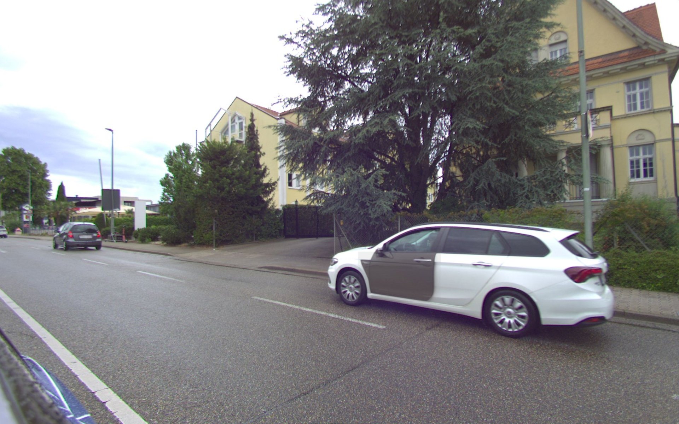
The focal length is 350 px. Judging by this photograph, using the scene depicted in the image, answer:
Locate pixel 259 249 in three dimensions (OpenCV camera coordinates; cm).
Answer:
(-378, 188, 1784)

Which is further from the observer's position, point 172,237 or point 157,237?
point 157,237

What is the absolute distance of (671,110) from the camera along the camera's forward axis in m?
16.9

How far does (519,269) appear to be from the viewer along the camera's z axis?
4.47m

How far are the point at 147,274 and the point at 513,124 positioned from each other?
1235 centimetres

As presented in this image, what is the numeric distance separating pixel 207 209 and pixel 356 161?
942 cm

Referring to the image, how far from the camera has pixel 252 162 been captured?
22180 mm

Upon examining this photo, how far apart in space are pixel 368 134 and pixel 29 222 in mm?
69062

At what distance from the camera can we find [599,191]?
61.2 feet

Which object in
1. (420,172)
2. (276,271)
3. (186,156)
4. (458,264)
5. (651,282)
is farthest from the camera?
(186,156)

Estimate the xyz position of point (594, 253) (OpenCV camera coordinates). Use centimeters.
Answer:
(300, 48, 406)

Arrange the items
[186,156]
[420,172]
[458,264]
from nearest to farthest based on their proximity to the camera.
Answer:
[458,264] < [420,172] < [186,156]

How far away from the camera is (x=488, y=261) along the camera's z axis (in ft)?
15.5

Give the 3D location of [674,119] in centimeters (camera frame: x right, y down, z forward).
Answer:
(1633, -427, 1692)

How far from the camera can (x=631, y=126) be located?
17786mm

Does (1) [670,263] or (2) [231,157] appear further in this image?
(2) [231,157]

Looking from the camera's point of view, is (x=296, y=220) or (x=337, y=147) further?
(x=296, y=220)

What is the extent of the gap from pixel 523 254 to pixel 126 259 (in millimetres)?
15963

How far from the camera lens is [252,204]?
21.9 meters

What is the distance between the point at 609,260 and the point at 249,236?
18074mm

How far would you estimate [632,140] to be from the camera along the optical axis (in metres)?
17.8

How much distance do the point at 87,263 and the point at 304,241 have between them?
10221 millimetres

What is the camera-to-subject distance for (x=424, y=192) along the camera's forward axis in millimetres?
16049
